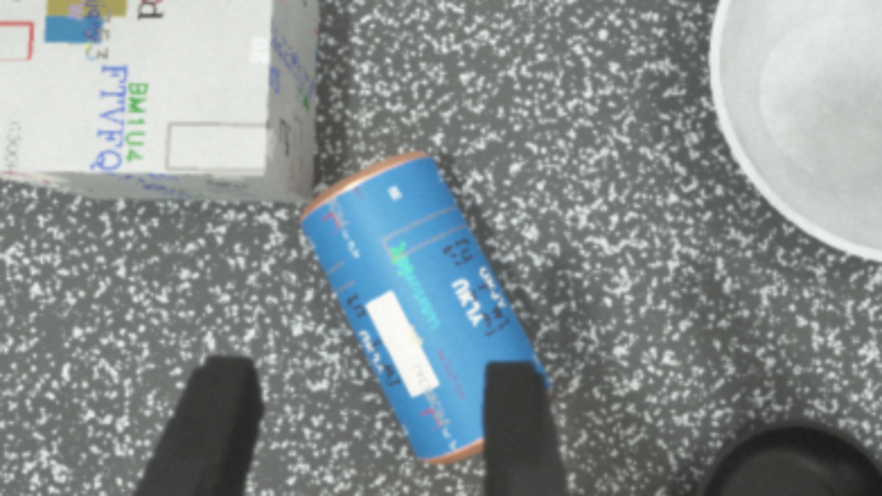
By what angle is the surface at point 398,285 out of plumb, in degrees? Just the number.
81
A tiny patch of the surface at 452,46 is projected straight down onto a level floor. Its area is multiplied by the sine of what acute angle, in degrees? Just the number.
90
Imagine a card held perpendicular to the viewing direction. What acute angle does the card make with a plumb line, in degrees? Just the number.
88
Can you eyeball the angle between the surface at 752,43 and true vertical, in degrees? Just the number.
44
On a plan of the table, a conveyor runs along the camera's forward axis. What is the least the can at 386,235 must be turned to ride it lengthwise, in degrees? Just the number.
29
